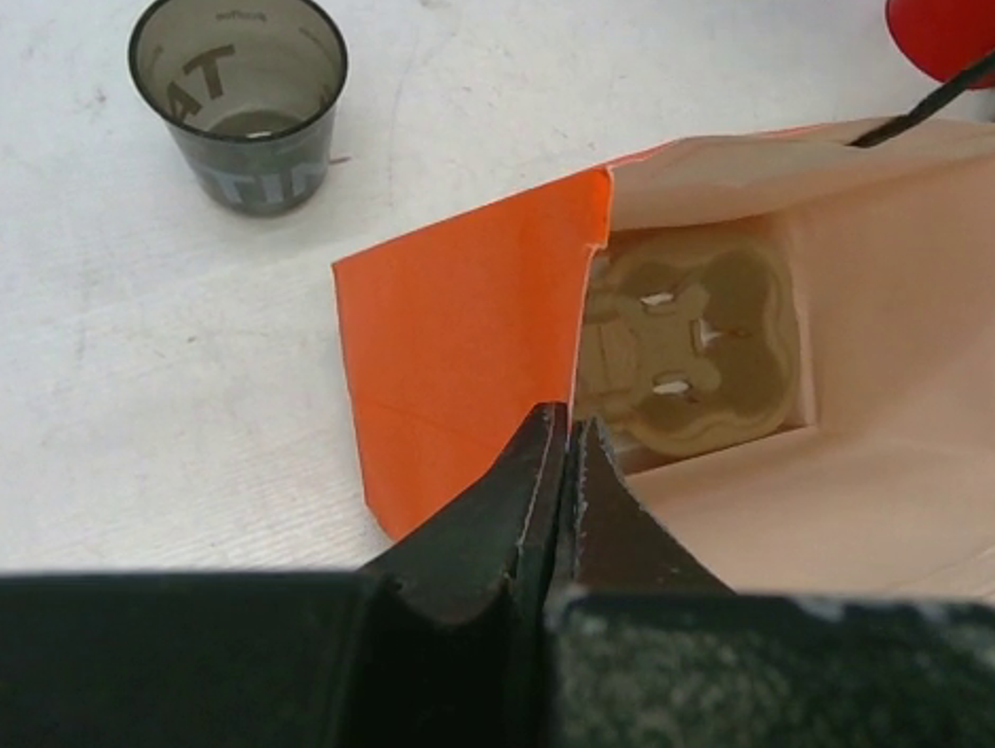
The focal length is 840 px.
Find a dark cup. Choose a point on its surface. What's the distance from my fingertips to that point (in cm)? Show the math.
Where the fingertips would meet: pixel (568, 430), depth ~ 14.9 cm
Dark cup: pixel (236, 58), depth ~ 40.6 cm
Forward = object depth - fingertip depth = 40.6 - 14.9 = 25.7 cm
Right of the fingertips ~ -17.2 cm
Down from the fingertips ~ -15.2 cm
Distance = sqrt(forward**2 + right**2 + down**2) = sqrt(25.7**2 + (-17.2)**2 + (-15.2)**2) = 34.5 cm
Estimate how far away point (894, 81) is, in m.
0.58
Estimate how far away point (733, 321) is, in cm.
40.6
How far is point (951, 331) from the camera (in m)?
0.34
